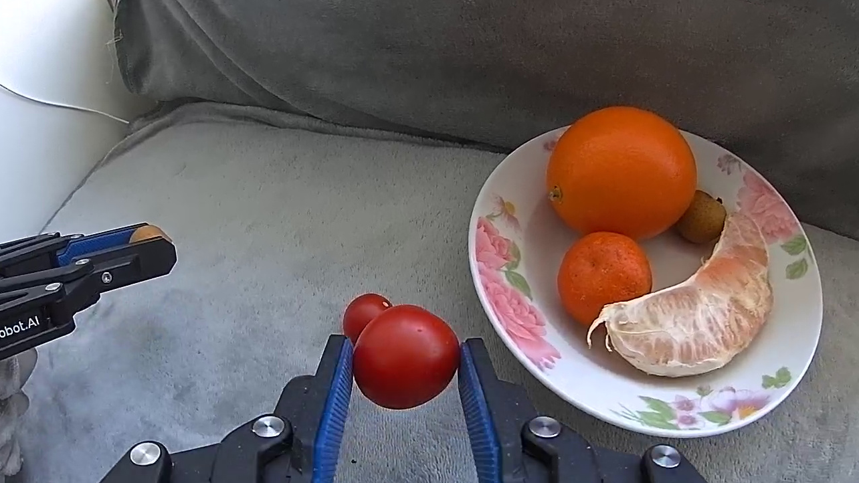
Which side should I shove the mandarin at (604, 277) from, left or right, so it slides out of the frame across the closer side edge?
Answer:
left
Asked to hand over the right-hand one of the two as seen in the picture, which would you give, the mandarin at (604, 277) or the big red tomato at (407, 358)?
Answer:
the mandarin
